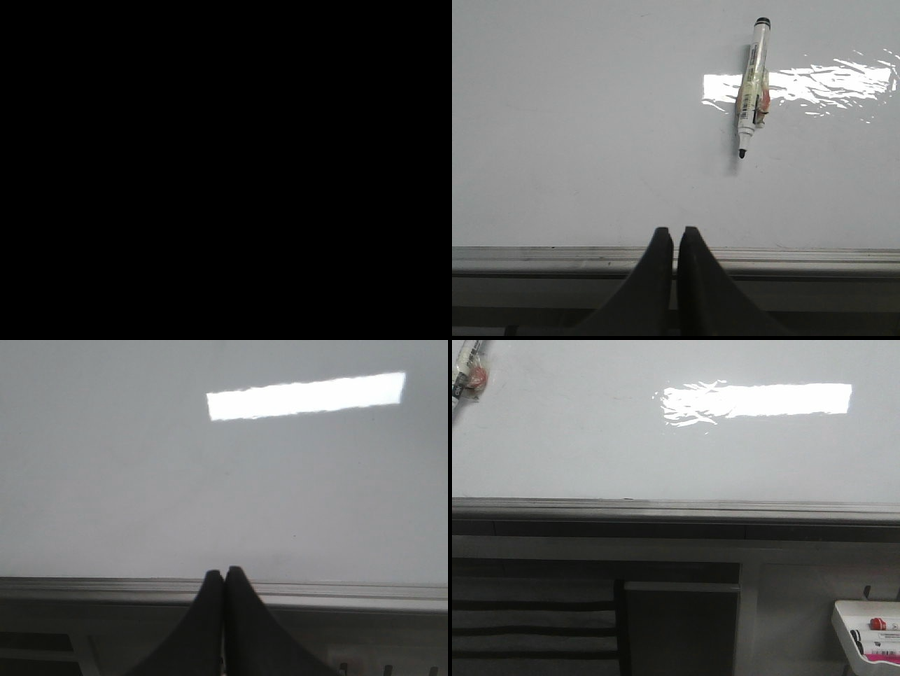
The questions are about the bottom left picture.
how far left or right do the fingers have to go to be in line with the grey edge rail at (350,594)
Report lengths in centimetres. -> right: 9.0 centimetres
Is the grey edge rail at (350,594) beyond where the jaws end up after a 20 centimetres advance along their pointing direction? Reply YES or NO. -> NO
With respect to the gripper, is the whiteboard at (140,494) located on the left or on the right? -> left
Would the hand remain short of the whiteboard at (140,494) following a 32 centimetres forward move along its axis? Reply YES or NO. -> NO
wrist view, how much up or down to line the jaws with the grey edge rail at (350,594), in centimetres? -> down: 7.9 centimetres
